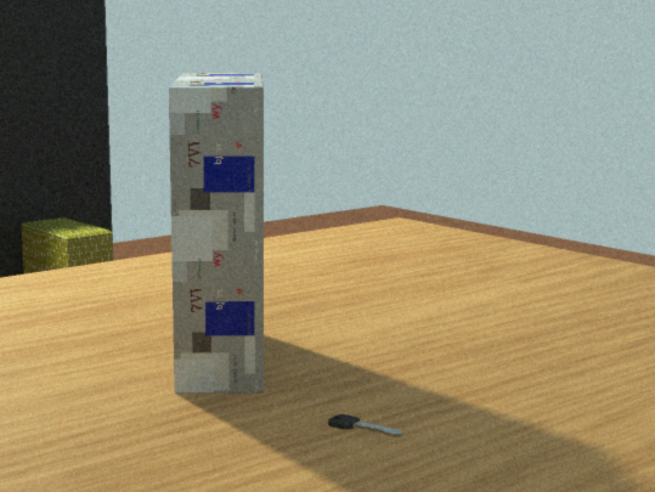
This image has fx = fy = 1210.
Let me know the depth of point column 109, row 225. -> 211.7 centimetres
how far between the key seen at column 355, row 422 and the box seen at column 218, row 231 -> 16.1 centimetres
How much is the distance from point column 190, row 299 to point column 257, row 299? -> 4.6 centimetres
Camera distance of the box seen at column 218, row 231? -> 82.7 centimetres
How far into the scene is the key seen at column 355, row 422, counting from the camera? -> 78.5 centimetres
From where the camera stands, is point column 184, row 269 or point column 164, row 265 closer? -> Point column 184, row 269
